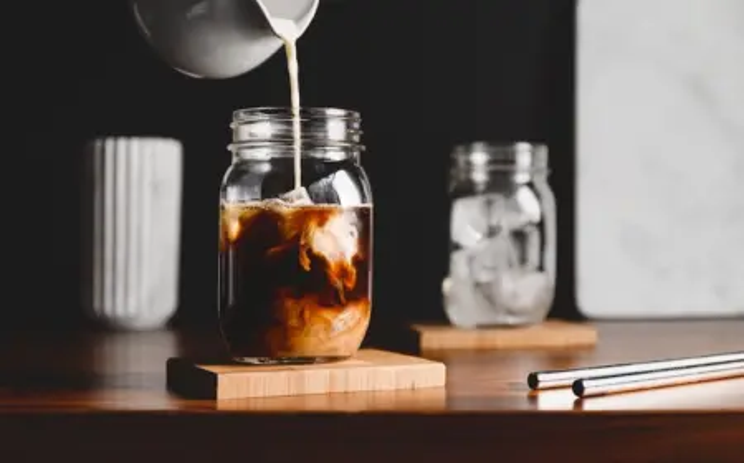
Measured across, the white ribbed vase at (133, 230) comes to 0.07 meters.
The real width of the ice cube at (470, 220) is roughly 0.03 meters.
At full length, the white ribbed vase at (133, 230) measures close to 0.13 meters.
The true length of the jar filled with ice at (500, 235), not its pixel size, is 0.13 meters.
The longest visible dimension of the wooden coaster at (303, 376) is 0.15 meters.
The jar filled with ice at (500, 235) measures 0.07 meters across.
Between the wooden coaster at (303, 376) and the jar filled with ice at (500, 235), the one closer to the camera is the wooden coaster.
